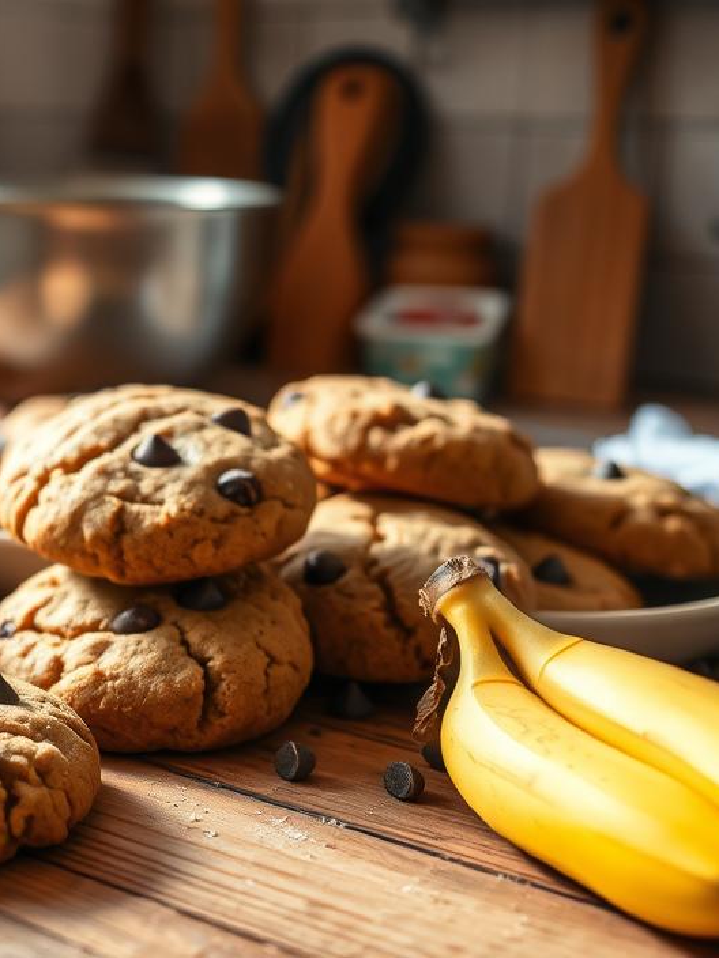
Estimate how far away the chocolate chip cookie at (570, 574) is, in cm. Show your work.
Opposite edges: (499, 536), (635, 587)
True span ≈ 3.9 cm
Span in the image = sqrt((635 - 499)^2 + (587 - 536)^2) = 145 px
Focal length ≈ 2470 px
Distance = focal length * true span / span in the image = 2470 * 3.9 / 145 = 66.4 cm
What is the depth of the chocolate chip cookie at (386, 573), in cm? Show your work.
Opposite edges: (278, 574), (530, 574)
True span ≈ 6.5 cm
Span in the image = 530 - 278 = 252 px
Distance = focal length * true span / span in the image = 2470 * 6.5 / 252 = 63.7 cm
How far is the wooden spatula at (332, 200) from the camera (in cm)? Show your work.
Opposite edges: (359, 63), (302, 375)
True span ≈ 16.2 cm
Span in the image = sqrt((359 - 302)^2 + (375 - 63)^2) = 317 px
Distance = focal length * true span / span in the image = 2470 * 16.2 / 317 = 126.2 cm
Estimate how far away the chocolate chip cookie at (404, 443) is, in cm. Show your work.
Opposite edges: (267, 417), (535, 461)
True span ≈ 7.2 cm
Span in the image = sqrt((535 - 267)^2 + (461 - 417)^2) = 272 px
Distance = focal length * true span / span in the image = 2470 * 7.2 / 272 = 65.4 cm
